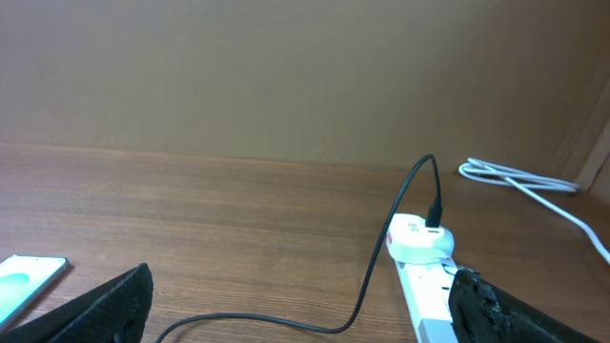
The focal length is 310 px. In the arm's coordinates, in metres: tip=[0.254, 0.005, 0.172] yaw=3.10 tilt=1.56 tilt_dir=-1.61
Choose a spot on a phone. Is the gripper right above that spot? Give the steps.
Phone: at (29, 272)
Spot straight below the gripper: below the picture
Error right in the picture ≈ -0.277 m
Error up in the picture ≈ 0.173 m
Picture right, in the arm's axes = (cos(yaw), sin(yaw)) = (cos(3.10), sin(3.10)) = (-0.999, 0.042)
Picture up, in the arm's axes = (-sin(yaw), cos(yaw)) = (-0.042, -0.999)
Move = error right × picture right + error up × picture up = -0.277 × (-0.999, 0.042) + 0.173 × (-0.042, -0.999) = (0.269, -0.184) m
Goal = tip + move = (0.254, 0.005) + (0.269, -0.184) = (0.523, -0.179) m
Length of the move = √(0.269² + (-0.184)²) = 0.326 m
Lined up (within 0.02 m)? 0.326 ≥ 0.02, so no
